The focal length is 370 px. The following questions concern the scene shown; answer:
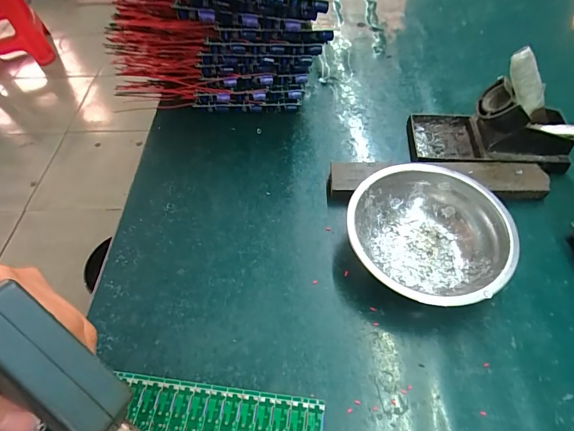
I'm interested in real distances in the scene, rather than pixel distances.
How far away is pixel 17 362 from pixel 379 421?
0.209m

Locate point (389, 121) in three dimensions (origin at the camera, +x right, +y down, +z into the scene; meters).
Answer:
(0.117, -0.107, 0.415)

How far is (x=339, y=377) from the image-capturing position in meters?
0.262

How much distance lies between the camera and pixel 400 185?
13.03 inches

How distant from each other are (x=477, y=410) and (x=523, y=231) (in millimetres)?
162

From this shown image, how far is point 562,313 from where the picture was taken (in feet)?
0.924

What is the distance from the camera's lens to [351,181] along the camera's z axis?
0.346m

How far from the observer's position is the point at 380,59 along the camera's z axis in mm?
488

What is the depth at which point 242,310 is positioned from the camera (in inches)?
11.45

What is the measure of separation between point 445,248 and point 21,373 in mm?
299

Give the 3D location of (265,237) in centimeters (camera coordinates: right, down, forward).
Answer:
(-1.9, 1.9, 33.1)

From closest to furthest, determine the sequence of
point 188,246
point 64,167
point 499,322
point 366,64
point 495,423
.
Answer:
point 495,423 < point 499,322 < point 188,246 < point 366,64 < point 64,167

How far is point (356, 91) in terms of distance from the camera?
1.470 ft

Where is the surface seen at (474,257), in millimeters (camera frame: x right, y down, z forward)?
(156, 35, 304)

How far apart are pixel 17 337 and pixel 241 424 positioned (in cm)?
14.0

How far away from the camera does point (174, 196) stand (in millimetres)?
360

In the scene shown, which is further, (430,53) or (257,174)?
(430,53)

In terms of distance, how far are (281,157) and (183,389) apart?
234mm

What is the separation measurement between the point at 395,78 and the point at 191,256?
1.083ft

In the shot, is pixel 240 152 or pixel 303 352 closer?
pixel 303 352

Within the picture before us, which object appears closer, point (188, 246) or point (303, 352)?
point (303, 352)

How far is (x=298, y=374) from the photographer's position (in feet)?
0.868

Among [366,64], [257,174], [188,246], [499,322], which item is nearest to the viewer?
[499,322]
